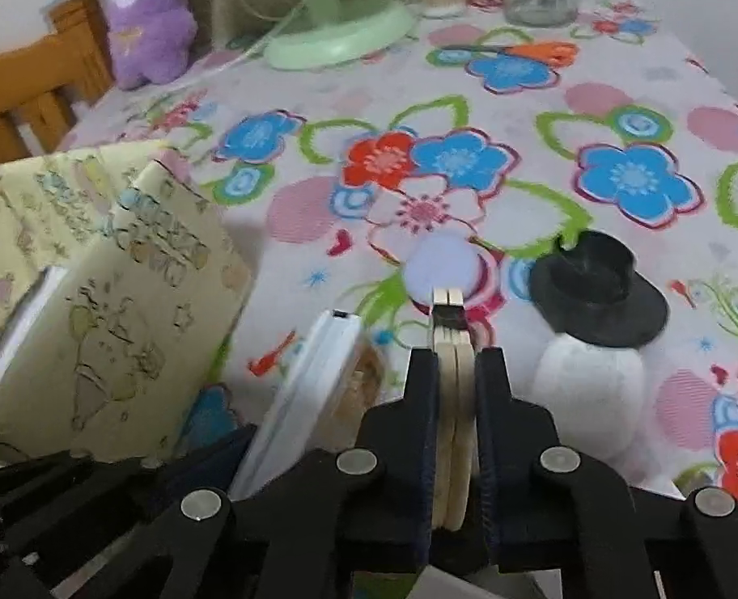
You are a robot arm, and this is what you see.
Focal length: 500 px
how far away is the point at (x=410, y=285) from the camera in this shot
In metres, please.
0.242 metres.

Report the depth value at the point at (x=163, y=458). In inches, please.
8.2 inches.

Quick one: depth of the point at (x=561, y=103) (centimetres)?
32.7 centimetres.

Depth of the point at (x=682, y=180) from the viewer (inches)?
9.8 inches.

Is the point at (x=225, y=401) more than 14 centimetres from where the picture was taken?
Yes.

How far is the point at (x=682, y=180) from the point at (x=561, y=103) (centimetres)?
11.8 centimetres.

